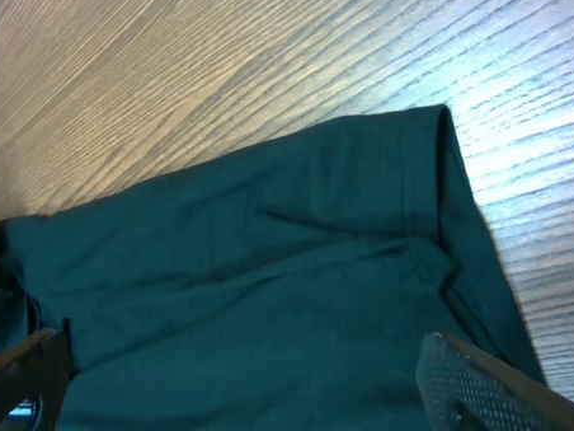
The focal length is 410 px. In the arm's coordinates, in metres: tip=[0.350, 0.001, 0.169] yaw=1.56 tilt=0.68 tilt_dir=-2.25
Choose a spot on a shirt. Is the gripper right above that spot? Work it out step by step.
Shirt: at (259, 239)
Where the gripper would land: (402, 254)
Gap right in the image: about -0.099 m
Gap up in the image: about 0.002 m
Image right, in the arm's axes = (cos(yaw), sin(yaw)) = (cos(1.56), sin(1.56)) = (0.011, 1.000)
Image up, in the arm's axes = (-sin(yaw), cos(yaw)) = (-1.000, 0.011)
Move = gap right * image right + gap up * image up = -0.099 * (0.011, 1.000) + 0.002 * (-1.000, 0.011) = (-0.003, -0.099) m
New position = tip + move = (0.350, 0.001) + (-0.003, -0.099) = (0.347, -0.098) m
Distance to move = sqrt((-0.003)^2 + (-0.099)^2) = 0.099 m
Lined up (within 0.02 m)? 0.099 >= 0.02, so no
